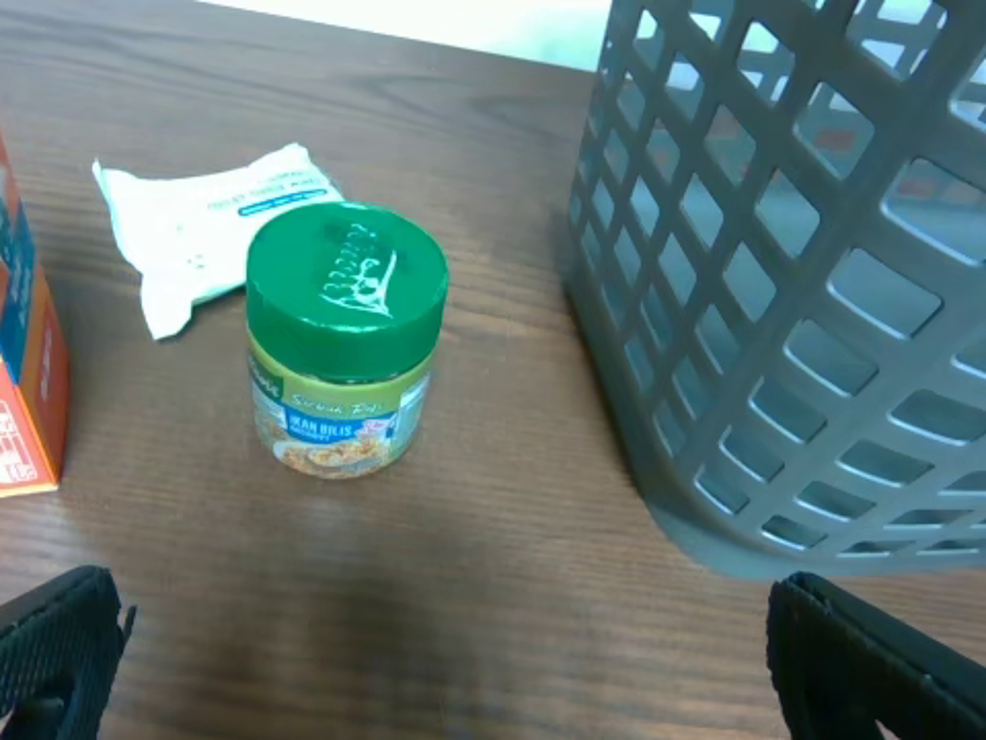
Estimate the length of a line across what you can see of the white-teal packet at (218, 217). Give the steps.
True span ~ 10.3 cm
Edge pixels: (122, 253), (326, 178)
Apparent span = sqrt((326 - 122)**2 + (253 - 178)**2) = 217 px
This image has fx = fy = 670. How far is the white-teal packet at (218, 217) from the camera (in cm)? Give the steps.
Depth = focal length * true span / apparent span = 670 * 10.3 / 217 = 31.8 cm
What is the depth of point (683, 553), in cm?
26.0
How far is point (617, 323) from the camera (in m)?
0.28
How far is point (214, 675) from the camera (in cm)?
20.2
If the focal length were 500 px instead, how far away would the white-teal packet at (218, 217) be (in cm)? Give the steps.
Depth = focal length * true span / apparent span = 500 * 10.3 / 217 = 23.7 cm
